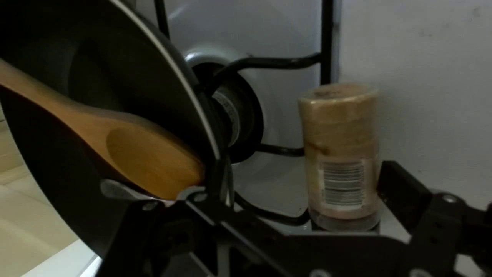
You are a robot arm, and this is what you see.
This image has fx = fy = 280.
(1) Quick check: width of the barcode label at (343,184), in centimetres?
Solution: Approximately 2.3 cm.
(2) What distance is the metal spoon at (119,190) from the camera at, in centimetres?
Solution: Looks like 28.5 cm.
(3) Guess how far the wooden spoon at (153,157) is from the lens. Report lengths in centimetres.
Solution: It's roughly 21.2 cm from the lens.
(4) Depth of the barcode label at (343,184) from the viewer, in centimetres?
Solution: Maybe 16.5 cm.
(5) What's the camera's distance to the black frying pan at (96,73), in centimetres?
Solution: That's 24.1 cm.
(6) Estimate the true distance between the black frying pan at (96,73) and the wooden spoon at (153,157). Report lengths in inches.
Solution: approx 3.8 in
